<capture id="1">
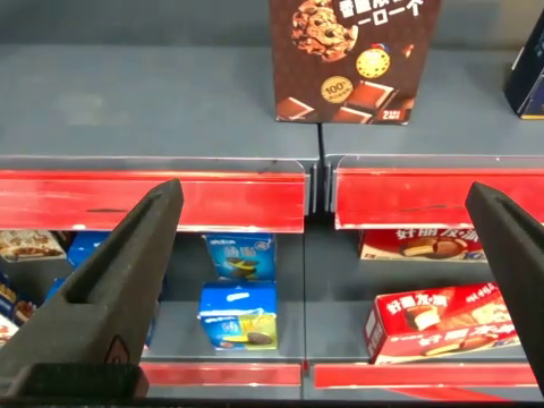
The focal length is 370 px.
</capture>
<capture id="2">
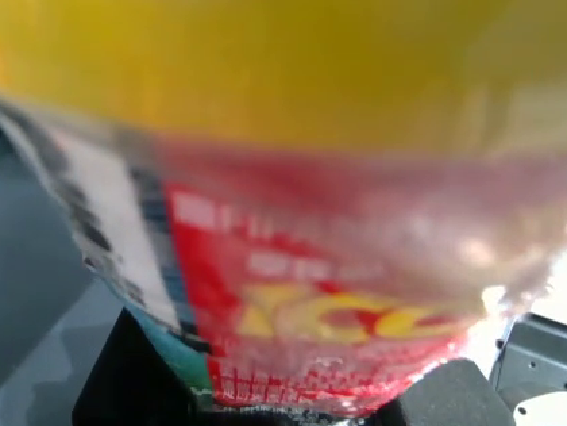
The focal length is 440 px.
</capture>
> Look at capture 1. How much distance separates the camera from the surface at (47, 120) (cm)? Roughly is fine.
27
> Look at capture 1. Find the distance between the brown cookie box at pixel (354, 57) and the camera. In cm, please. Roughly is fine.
22
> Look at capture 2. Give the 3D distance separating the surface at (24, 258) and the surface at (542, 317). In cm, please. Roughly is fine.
48
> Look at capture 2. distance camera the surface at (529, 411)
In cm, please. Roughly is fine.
41
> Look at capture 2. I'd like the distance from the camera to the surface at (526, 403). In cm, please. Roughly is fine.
41
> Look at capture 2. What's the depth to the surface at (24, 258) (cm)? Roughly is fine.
27
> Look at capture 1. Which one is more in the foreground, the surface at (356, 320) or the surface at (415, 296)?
surface at (415, 296)
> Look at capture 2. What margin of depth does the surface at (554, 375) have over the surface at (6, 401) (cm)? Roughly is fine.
23
